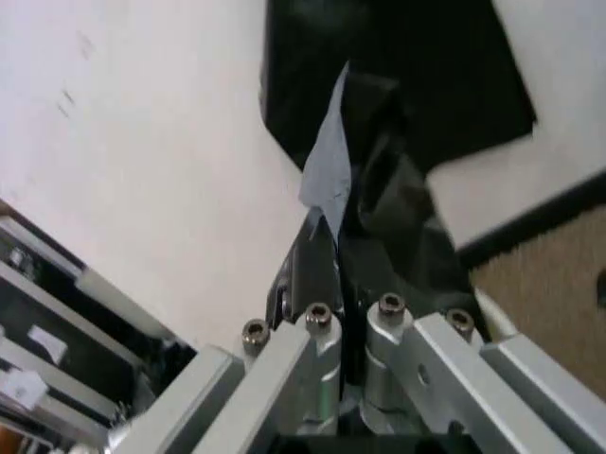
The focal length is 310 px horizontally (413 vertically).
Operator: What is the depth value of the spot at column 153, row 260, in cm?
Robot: 71.5cm
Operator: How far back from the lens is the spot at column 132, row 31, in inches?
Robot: 17.7in
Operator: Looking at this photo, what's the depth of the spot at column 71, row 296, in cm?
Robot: 113.8cm
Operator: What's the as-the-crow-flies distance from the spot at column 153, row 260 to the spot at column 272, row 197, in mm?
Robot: 342mm
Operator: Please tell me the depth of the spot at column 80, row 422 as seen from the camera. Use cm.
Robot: 104.3cm
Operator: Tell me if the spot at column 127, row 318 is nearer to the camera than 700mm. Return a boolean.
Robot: false
